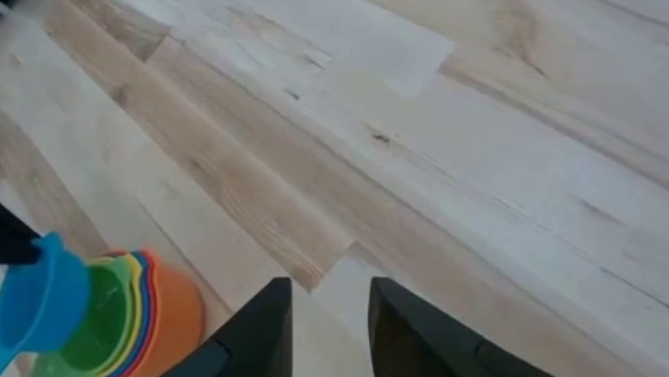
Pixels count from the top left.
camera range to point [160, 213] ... 36 cm
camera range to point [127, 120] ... 41 cm
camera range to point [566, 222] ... 25 cm
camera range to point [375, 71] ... 32 cm
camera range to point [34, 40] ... 52 cm
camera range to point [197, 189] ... 35 cm
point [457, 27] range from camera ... 31 cm
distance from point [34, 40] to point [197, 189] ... 33 cm
